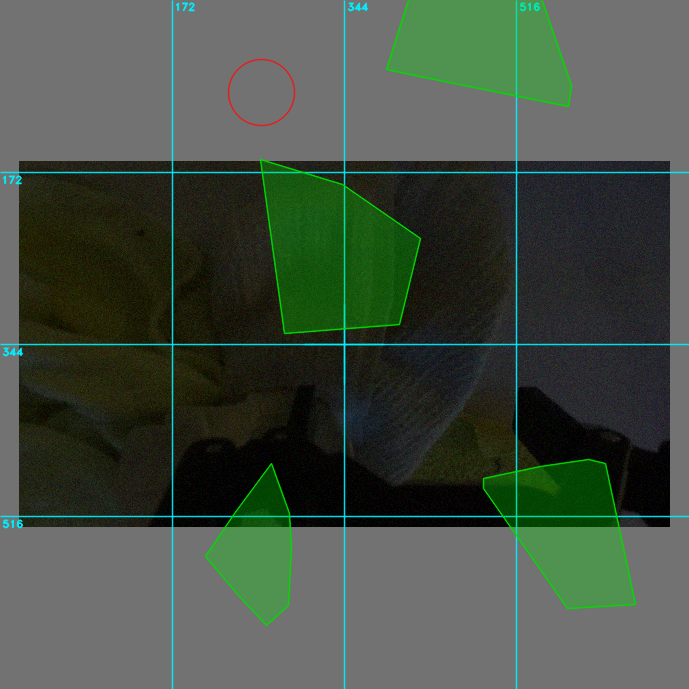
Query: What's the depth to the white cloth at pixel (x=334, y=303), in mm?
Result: 172 millimetres
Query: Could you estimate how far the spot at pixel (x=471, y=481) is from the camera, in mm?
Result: 243 millimetres
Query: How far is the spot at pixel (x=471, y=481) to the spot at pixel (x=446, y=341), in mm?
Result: 113 millimetres
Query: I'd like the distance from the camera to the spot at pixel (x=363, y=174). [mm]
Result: 178 millimetres
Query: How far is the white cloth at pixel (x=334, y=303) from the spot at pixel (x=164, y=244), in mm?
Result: 110 millimetres
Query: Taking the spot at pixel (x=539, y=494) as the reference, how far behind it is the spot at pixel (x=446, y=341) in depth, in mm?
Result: 92 millimetres
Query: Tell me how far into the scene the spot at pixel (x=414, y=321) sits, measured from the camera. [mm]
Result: 187 millimetres
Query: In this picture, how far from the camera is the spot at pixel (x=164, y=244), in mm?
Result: 210 millimetres
